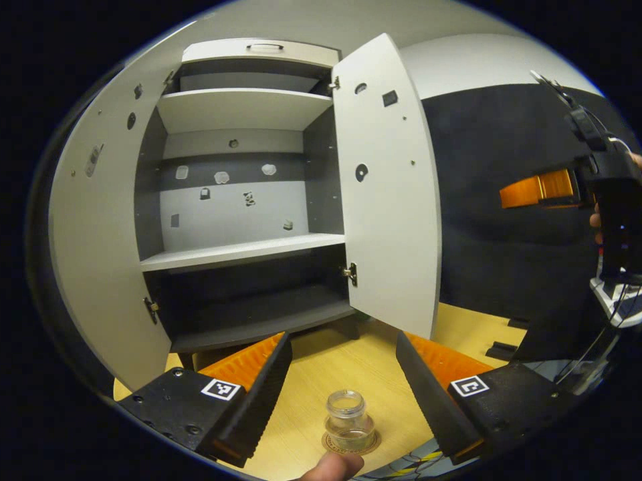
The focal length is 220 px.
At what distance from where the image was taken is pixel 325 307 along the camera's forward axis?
20.27 inches

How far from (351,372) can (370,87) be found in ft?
2.38

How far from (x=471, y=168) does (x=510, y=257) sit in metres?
0.64

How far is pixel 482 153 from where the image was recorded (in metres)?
0.80

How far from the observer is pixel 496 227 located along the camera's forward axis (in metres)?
0.85

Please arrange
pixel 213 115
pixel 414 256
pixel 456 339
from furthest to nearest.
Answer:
pixel 213 115 > pixel 456 339 > pixel 414 256

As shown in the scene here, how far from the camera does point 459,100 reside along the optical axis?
2.494 feet

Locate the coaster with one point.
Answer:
(371,447)

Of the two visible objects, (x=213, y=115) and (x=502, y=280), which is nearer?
(x=213, y=115)

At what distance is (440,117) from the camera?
0.87 metres

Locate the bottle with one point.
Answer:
(348,422)

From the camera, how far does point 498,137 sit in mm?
794

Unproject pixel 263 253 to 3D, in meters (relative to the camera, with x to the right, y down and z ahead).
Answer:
(-0.115, 0.029, 0.411)

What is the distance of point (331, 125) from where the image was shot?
0.52 metres

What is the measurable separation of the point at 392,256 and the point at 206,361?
21.83 inches

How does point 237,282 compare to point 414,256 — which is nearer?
point 414,256

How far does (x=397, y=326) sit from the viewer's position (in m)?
0.36

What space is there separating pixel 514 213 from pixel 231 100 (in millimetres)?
1437

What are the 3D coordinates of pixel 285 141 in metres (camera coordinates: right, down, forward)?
(-0.133, -0.393, 0.675)
